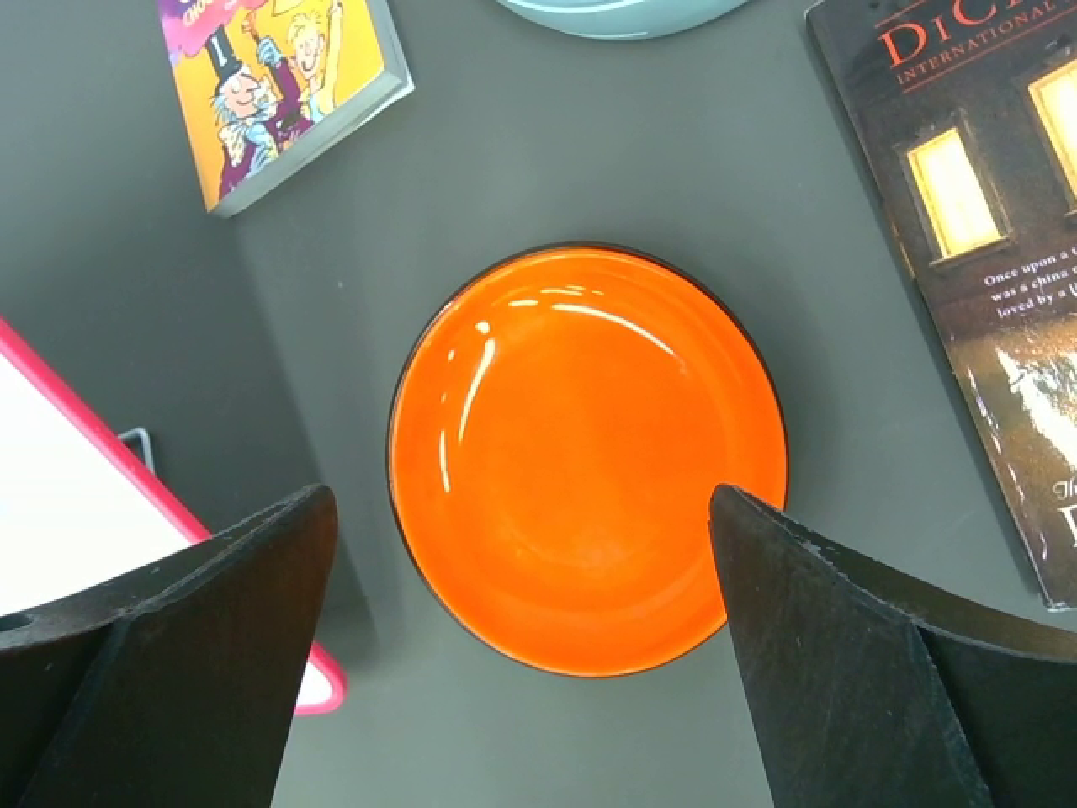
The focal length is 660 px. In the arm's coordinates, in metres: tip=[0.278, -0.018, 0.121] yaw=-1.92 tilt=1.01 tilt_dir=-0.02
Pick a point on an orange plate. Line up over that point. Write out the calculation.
Orange plate: at (589, 455)
Spot straight below the gripper: (648, 481)
Offset right in the image: about -0.023 m
Offset up in the image: about 0.010 m
Image right, in the arm's axes = (cos(yaw), sin(yaw)) = (cos(-1.92), sin(-1.92)) = (-0.342, -0.940)
Image up, in the arm's axes = (-sin(yaw), cos(yaw)) = (0.940, -0.342)
Move = offset right * image right + offset up * image up = -0.023 * (-0.342, -0.940) + 0.010 * (0.940, -0.342) = (0.017, 0.018) m
New position = tip + move = (0.278, -0.018) + (0.017, 0.018) = (0.295, 0.000) m
Length of the move = sqrt(0.017^2 + 0.018^2) = 0.025 m
Lined up to begin with (within 0.02 m)? 0.025 >= 0.02, so no
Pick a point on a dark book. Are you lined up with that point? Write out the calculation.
Dark book: at (993, 253)
Spot straight below the gripper: (648, 481)
Offset right in the image: about 0.105 m
Offset up in the image: about 0.069 m
Image right, in the arm's axes = (cos(yaw), sin(yaw)) = (cos(-1.92), sin(-1.92)) = (-0.342, -0.940)
Image up, in the arm's axes = (-sin(yaw), cos(yaw)) = (0.940, -0.342)
Move = offset right * image right + offset up * image up = 0.105 * (-0.342, -0.940) + 0.069 * (0.940, -0.342) = (0.029, -0.122) m
New position = tip + move = (0.278, -0.018) + (0.029, -0.122) = (0.307, -0.140) m
Length of the move = sqrt(0.029^2 + (-0.122)^2) = 0.125 m
Lined up (within 0.02 m)? 0.125 >= 0.02, so no
